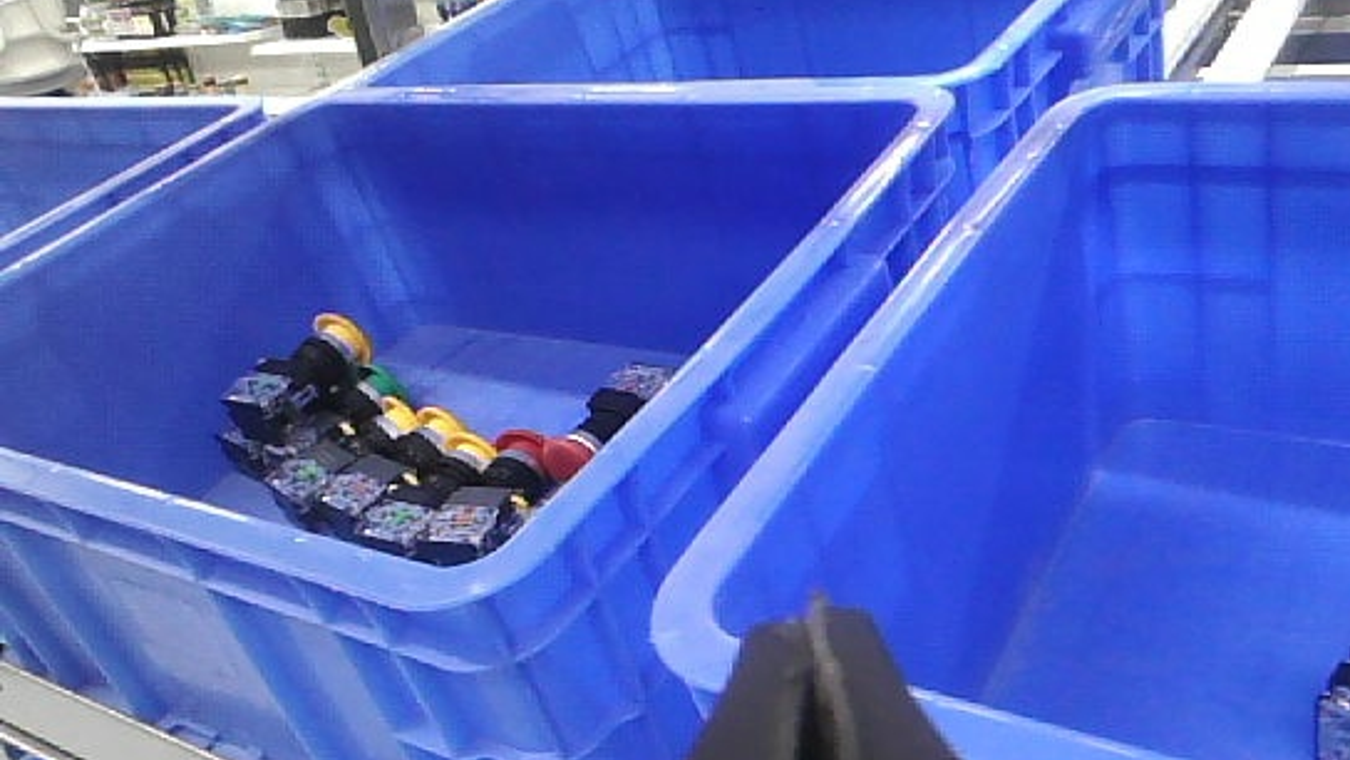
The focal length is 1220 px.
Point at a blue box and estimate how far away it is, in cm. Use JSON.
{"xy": [522, 242], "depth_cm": 70.5}
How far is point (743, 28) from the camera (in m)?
0.94
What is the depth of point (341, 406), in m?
0.68
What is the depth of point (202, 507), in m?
0.38
